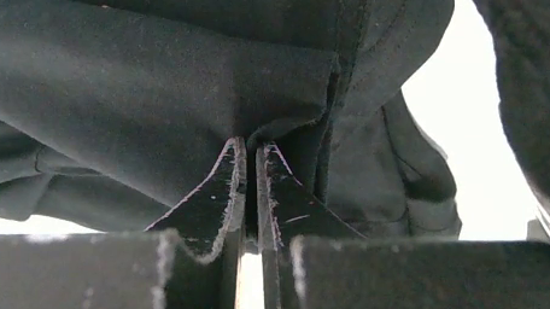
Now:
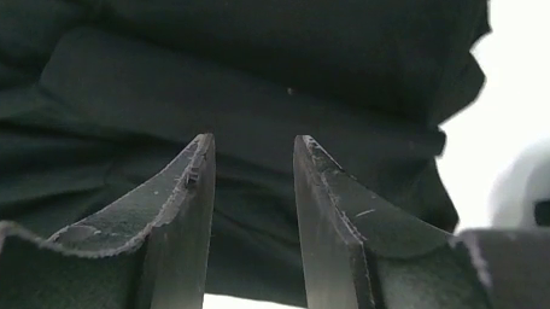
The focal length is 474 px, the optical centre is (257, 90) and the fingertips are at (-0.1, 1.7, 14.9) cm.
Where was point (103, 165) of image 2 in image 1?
[30, 157]
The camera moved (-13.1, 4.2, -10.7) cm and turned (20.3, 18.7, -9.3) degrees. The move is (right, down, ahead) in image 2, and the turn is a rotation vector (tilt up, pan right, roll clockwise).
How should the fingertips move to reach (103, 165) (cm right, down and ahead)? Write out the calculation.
Match in image 1: (30, 157)
Lens distortion: small
With the camera's turn undone = (30, 157) rotated by (-20.3, -18.7, 9.3) degrees = (-287, 322)
Shift in x = -287 − 103 = -390 px
Pixels from centre = -287 − 257 = -544 px
Depth = (focal length × move right − pixels from centre × move ahead) / shift = (474 × (-13.1) − (-544) × (-10.7)) / (-390) = (-6209.4 − 5820.8) / (-390) = -12030.2 / (-390) = 30.8 cm
Right of the camera ≈ -10.1 cm
Down from the camera ≈ 5.0 cm
From the fingertips = (right, down, depth) − fingertips = (-10.1, 5.0, 30.8) − (-0.1, 1.7, 14.9) = (-10.0, 3.3, 15.9) cm
Would closing now pinch that exact spot? no
